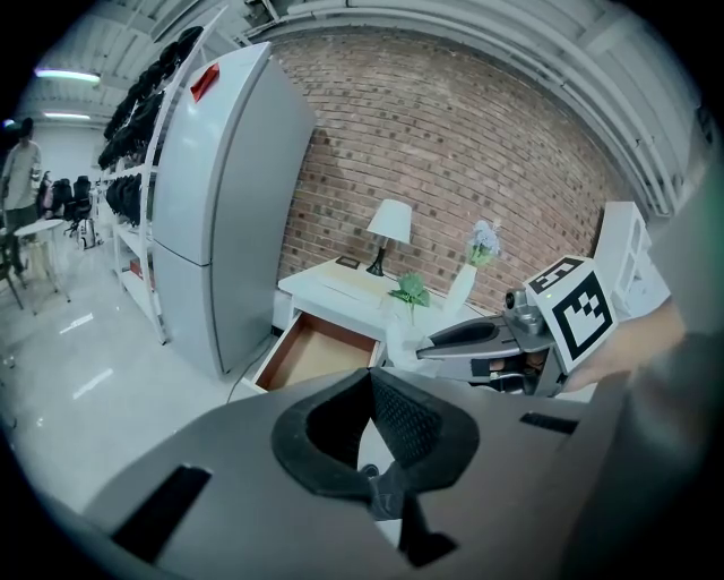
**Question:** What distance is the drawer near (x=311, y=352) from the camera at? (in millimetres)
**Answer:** 576mm

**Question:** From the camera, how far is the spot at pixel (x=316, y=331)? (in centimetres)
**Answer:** 63.9cm

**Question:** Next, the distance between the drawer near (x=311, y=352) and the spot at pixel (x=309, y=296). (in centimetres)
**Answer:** 25.0cm

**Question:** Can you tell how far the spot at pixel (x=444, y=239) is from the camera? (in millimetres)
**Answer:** 904mm

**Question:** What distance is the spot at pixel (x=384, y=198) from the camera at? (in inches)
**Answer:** 35.0in

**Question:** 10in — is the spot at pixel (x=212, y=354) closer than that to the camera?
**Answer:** No

